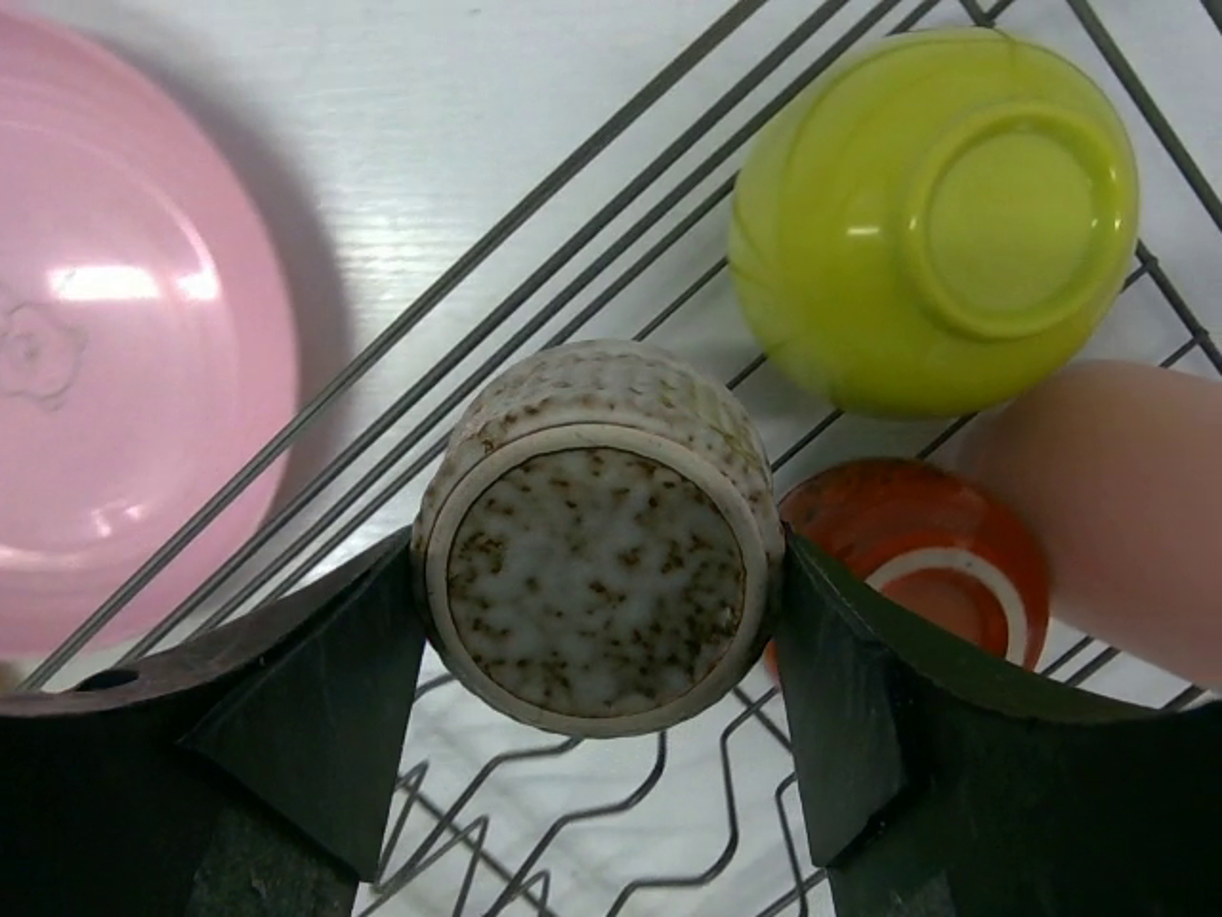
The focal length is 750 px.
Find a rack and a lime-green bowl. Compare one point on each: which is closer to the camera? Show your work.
Rack: at (516, 820), depth ≈ 28.4 cm
Lime-green bowl: at (936, 230), depth ≈ 17.0 cm
Compare the depths: 17.0 < 28.4
Closer: lime-green bowl
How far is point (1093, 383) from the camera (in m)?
0.21
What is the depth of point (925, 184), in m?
0.17
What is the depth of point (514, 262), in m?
0.25
